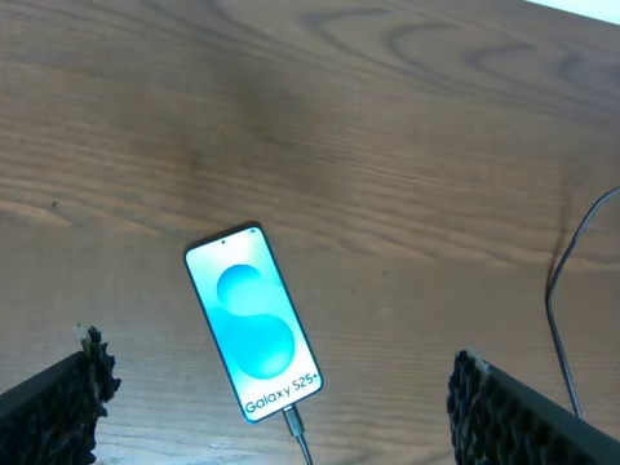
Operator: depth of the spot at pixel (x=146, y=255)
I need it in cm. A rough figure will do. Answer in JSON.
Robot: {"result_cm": 36}
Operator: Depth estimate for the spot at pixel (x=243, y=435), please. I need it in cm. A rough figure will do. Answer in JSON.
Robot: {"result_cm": 35}
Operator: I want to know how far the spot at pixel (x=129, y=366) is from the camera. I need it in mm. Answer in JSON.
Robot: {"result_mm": 336}
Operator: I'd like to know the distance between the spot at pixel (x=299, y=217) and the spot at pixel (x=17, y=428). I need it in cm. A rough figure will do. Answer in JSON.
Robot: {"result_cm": 34}
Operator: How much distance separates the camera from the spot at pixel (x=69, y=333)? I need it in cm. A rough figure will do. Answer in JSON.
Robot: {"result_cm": 33}
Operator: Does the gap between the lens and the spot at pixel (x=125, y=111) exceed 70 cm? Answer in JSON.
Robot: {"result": false}
